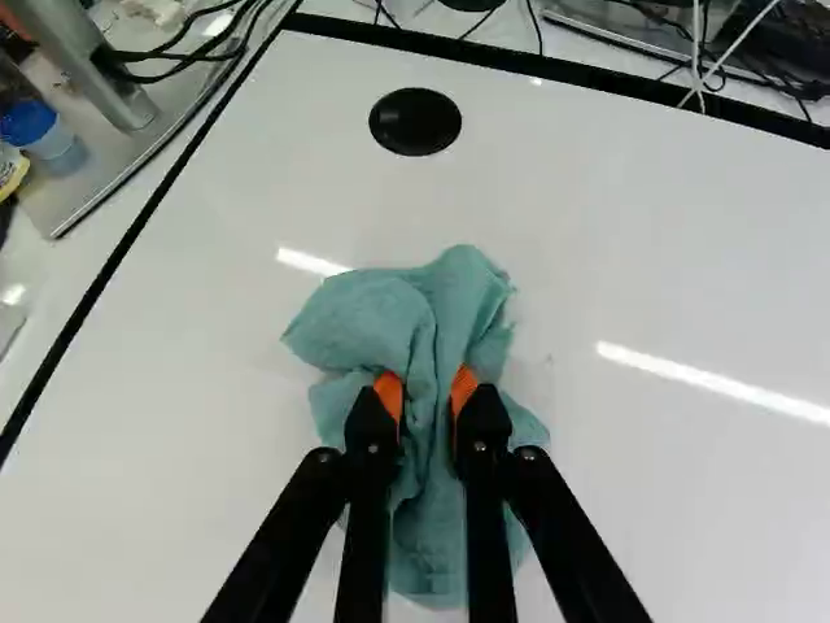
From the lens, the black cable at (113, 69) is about 28.2 centimetres away.
